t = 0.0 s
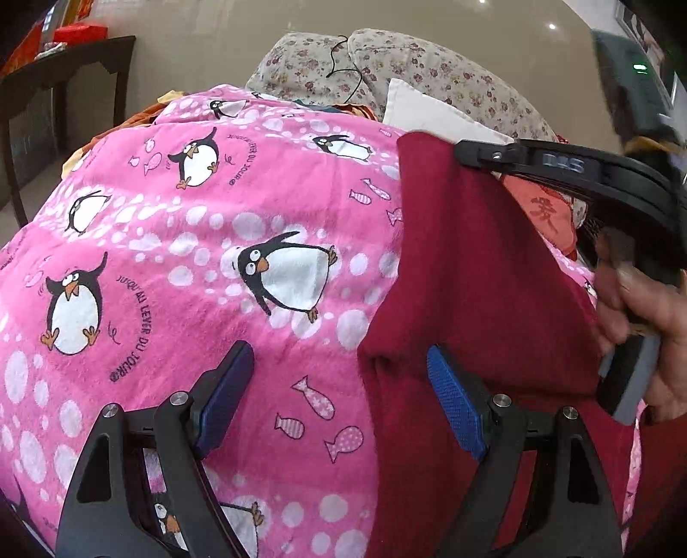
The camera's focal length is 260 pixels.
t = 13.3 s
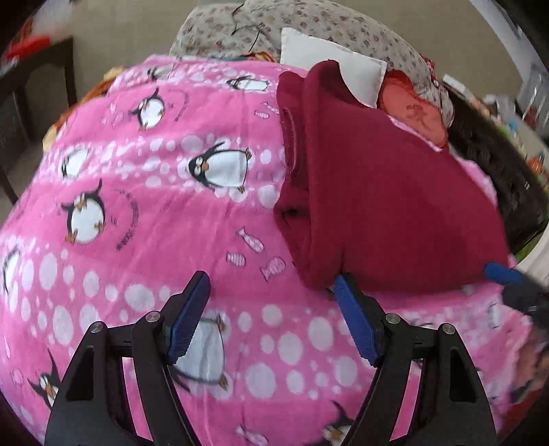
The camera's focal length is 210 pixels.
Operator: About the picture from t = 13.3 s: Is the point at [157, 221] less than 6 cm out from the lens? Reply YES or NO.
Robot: NO.
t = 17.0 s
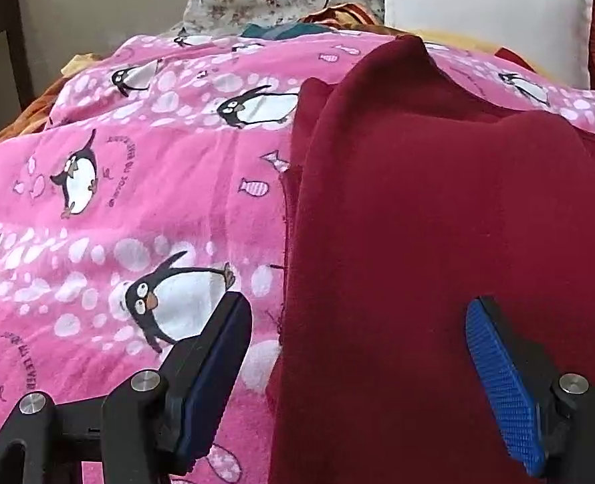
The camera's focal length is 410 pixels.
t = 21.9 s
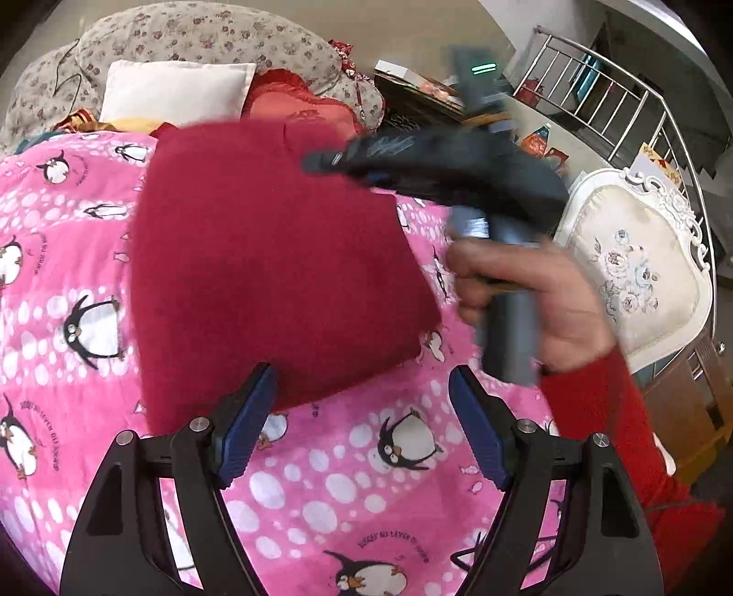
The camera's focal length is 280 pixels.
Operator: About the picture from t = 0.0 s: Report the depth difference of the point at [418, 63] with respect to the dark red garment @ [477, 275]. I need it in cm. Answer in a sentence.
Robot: The front-to-back separation from the dark red garment @ [477, 275] back to the point at [418, 63] is 42.4 cm.
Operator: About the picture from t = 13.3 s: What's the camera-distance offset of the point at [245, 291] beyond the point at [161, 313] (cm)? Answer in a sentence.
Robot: The depth of the point at [245, 291] exceeds that of the point at [161, 313] by 5.7 cm.
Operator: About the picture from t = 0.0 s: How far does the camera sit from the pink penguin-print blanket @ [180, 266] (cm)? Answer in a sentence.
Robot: The range from the camera to the pink penguin-print blanket @ [180, 266] is 12.4 cm.
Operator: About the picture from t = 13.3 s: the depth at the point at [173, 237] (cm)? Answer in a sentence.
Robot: In camera coordinates, the point at [173, 237] has a depth of 13.1 cm.
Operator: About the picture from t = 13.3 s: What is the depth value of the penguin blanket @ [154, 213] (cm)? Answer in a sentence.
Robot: The range from the camera to the penguin blanket @ [154, 213] is 13.4 cm.
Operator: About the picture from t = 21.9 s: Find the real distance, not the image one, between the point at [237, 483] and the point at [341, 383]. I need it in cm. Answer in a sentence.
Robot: The 3D distance between the point at [237, 483] and the point at [341, 383] comes to 9.8 cm.
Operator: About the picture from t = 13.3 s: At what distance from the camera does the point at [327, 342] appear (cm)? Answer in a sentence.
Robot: The z-distance from the camera to the point at [327, 342] is 12.8 cm.
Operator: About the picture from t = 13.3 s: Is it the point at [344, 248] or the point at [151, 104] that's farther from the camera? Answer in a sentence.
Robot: Of the point at [344, 248] and the point at [151, 104], the one with the larger depth is the point at [151, 104].
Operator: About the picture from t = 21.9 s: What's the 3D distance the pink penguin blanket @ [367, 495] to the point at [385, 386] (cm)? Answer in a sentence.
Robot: As the crow flies, the pink penguin blanket @ [367, 495] to the point at [385, 386] is 8.5 cm.
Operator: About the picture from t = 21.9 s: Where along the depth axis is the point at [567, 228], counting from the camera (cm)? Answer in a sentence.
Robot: Along the camera's viewing axis, the point at [567, 228] is 56.1 cm out.
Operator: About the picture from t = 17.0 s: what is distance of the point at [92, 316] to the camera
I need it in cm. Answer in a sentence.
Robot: The picture puts the point at [92, 316] at a depth of 17.7 cm.
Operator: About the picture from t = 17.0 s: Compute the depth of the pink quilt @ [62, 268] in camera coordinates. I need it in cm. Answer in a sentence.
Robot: Measured from the camera, the pink quilt @ [62, 268] is 19.4 cm away.
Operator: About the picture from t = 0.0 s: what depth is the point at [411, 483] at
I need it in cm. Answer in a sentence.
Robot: The estimated depth of the point at [411, 483] from the camera is 9.5 cm.
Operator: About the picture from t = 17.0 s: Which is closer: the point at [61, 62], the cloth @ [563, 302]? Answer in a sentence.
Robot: Between the cloth @ [563, 302] and the point at [61, 62], the nearer to the camera turns out to be the cloth @ [563, 302].
